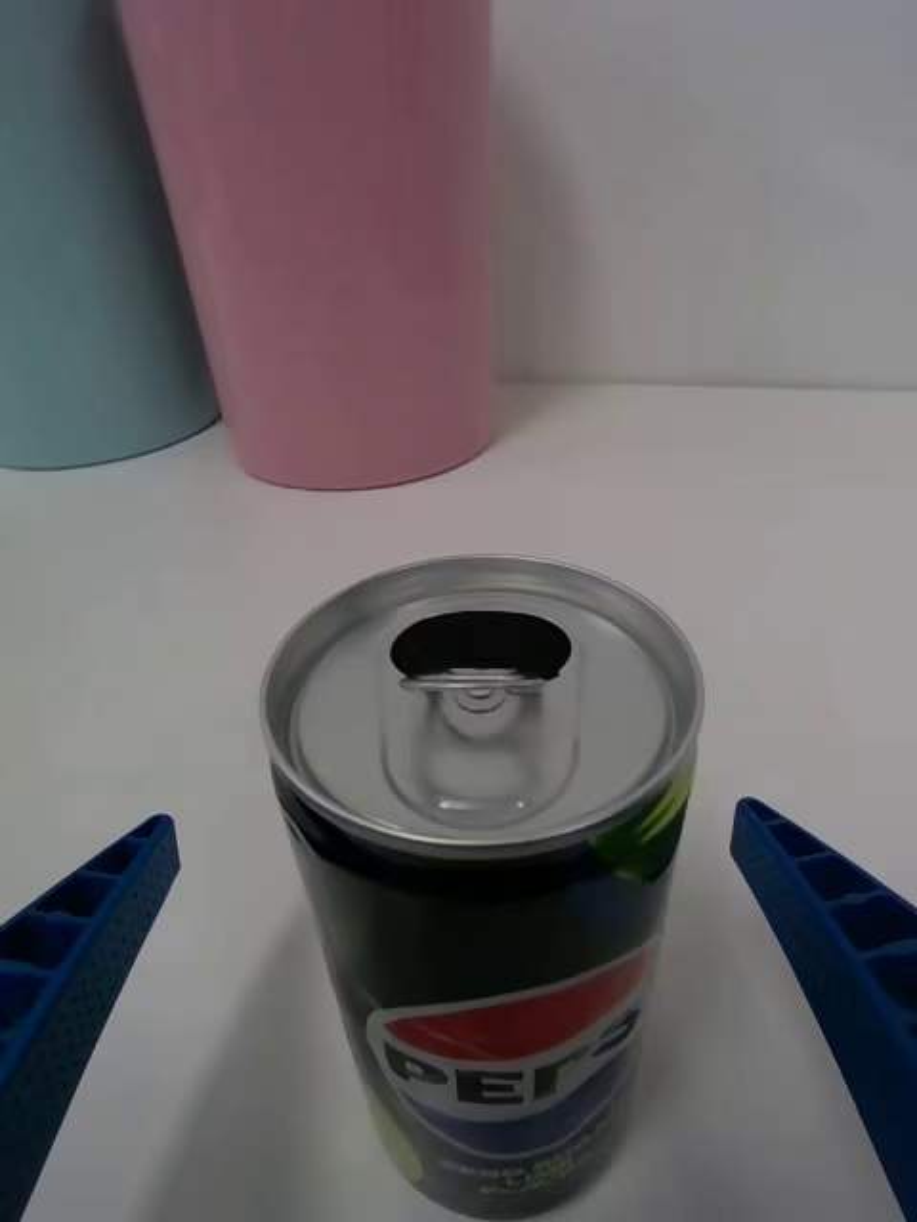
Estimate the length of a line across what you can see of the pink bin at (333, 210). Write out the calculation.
Physical span ≈ 14.0 cm
Edge pixels: (180, 244), (488, 244)
Apparent span = 488 − 180 = 308 px
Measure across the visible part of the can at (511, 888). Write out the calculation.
Physical span ≈ 4.7 cm
Edge pixels: (294, 848), (662, 917)
Apparent span = √((662 − 294)² + (917 − 848)²) = 374 px
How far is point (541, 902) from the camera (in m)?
0.076
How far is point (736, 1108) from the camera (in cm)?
14.1
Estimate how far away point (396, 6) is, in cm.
27.0
